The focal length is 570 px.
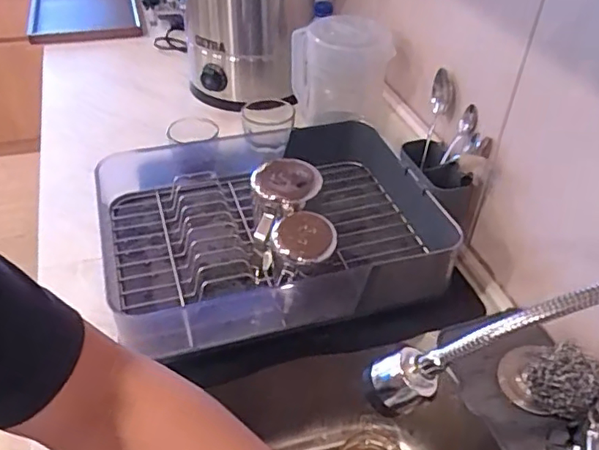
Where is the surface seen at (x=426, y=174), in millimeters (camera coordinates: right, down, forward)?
(174, -69, 780)

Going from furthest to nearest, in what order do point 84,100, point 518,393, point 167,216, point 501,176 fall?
point 84,100 → point 167,216 → point 501,176 → point 518,393

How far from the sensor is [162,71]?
3.979 feet

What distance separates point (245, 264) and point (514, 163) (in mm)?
355

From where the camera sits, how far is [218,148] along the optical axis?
0.873m

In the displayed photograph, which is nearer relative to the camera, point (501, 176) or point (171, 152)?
point (501, 176)

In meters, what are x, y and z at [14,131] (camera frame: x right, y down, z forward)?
(-1.085, -0.355, 2.161)

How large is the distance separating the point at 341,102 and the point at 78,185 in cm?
50.5

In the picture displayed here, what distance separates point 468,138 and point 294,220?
28.1 centimetres

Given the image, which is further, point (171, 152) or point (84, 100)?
point (84, 100)

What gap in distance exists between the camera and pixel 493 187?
29.73 inches

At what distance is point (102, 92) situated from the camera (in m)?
1.169

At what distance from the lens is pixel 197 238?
2.506 feet

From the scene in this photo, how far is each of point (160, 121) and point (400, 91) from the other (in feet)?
1.452

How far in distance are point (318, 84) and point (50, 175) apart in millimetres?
526

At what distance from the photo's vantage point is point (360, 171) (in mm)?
900

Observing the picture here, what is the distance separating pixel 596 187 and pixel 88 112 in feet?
3.009

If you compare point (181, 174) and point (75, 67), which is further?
point (75, 67)

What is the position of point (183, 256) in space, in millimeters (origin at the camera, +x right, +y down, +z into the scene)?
(-153, 42, 747)

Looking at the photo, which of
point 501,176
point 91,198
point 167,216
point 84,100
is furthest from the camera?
point 84,100

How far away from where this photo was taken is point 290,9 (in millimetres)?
1000

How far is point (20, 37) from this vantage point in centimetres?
208.7

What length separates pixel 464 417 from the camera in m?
0.735
